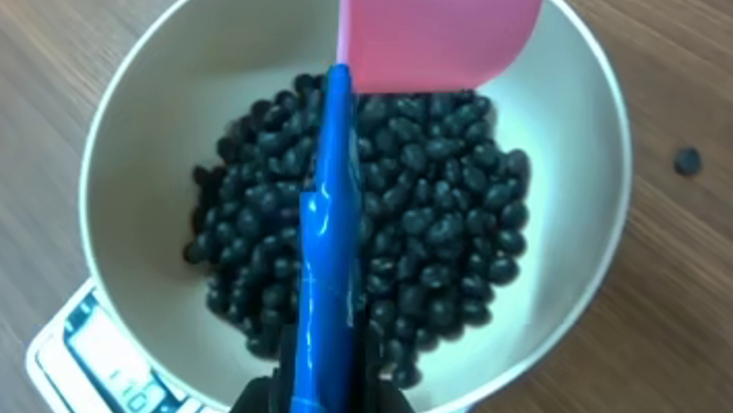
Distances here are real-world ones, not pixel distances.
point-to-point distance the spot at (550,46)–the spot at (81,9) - 0.287 meters
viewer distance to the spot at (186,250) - 0.249 meters
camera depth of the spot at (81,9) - 0.379 meters
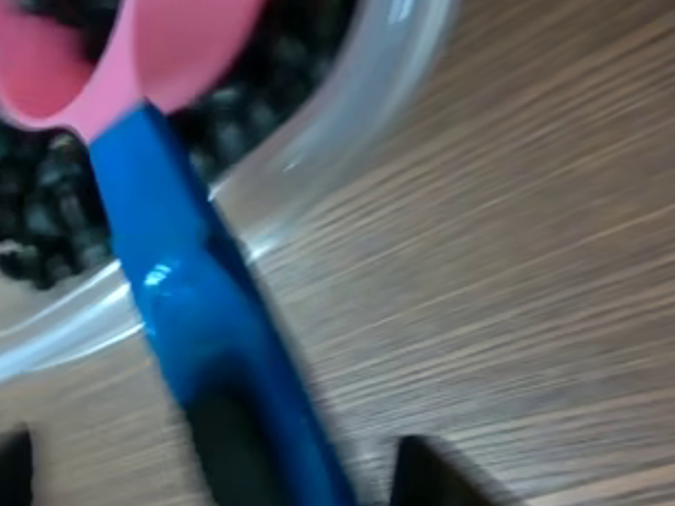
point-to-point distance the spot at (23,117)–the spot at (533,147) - 0.107 meters
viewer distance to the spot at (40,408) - 0.253 meters
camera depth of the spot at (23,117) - 0.123 meters
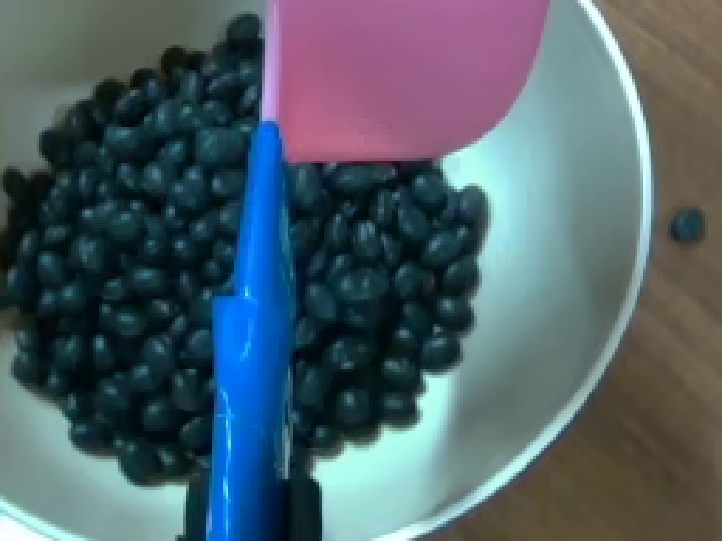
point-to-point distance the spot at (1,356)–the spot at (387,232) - 0.102 meters
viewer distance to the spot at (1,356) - 0.219 meters
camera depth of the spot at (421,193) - 0.243 meters
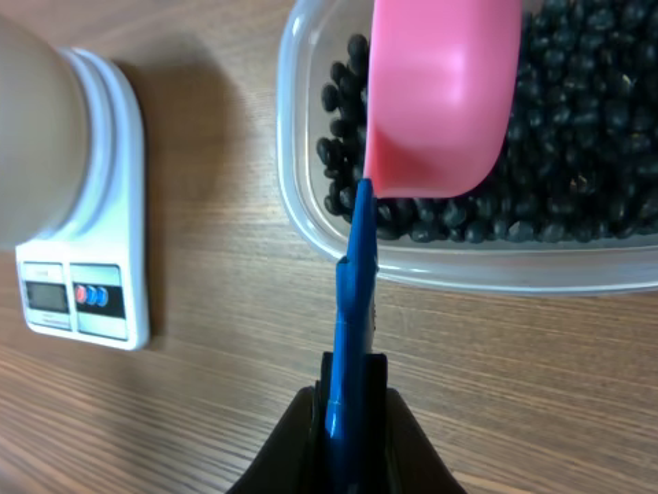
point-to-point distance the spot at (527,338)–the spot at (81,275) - 0.311 meters
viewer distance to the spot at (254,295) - 0.277 meters
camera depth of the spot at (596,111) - 0.159 meters
